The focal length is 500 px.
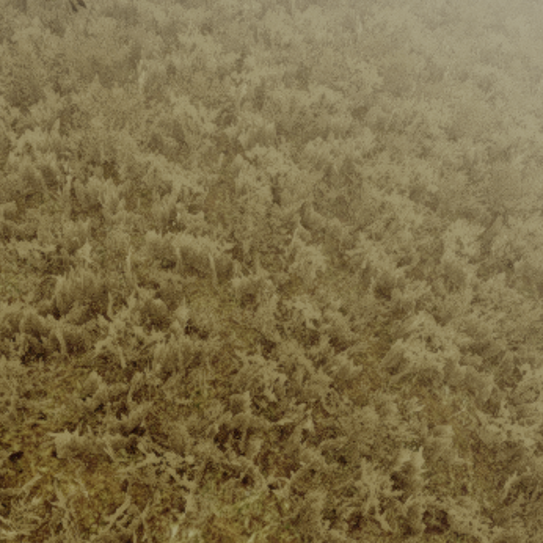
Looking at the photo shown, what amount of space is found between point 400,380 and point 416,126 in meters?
3.45

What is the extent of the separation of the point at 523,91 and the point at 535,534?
6754 mm

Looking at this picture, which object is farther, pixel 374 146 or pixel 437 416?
pixel 374 146

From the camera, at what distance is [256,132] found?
5705 mm

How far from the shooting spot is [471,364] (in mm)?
4505

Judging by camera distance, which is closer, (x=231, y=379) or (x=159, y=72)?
(x=231, y=379)

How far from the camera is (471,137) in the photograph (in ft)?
21.4

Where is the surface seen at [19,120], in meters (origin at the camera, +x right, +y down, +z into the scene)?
(-2.49, -1.54, 5.16)

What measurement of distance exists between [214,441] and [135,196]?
2539 mm

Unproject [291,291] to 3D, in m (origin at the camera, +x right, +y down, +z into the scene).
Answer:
(0.21, 0.17, 4.85)

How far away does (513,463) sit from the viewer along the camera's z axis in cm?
413

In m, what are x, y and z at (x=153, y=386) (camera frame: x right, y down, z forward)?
(-0.89, 0.86, 4.07)

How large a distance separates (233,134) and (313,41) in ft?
8.35

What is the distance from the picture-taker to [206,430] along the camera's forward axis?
377 centimetres

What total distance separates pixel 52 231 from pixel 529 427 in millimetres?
4284

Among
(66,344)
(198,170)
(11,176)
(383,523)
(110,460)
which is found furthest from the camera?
(198,170)

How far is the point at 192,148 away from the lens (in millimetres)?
5603

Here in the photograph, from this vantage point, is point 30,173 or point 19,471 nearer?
point 19,471

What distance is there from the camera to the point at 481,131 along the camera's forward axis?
6.58 m

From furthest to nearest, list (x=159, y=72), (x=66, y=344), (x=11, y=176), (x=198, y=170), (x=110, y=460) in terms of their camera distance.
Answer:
(x=159, y=72)
(x=198, y=170)
(x=11, y=176)
(x=66, y=344)
(x=110, y=460)

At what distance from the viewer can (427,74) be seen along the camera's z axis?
720 cm

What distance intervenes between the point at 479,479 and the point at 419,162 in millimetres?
3369

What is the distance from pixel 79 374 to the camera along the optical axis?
4092 mm
